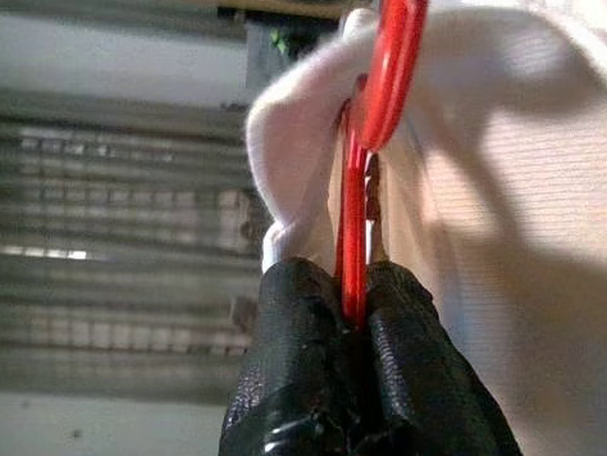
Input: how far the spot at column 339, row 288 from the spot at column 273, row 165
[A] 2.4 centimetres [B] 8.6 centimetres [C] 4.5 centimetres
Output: [A] 2.4 centimetres
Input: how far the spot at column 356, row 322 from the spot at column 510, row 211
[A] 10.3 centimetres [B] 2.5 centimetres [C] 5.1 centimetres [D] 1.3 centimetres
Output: [C] 5.1 centimetres
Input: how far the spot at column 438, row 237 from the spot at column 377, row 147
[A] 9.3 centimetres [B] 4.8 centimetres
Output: [B] 4.8 centimetres
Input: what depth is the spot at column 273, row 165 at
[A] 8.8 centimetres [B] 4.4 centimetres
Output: [A] 8.8 centimetres
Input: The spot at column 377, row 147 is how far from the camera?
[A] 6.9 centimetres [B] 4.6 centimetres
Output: [A] 6.9 centimetres
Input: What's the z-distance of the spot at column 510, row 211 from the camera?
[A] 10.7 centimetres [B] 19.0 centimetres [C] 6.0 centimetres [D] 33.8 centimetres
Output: [A] 10.7 centimetres
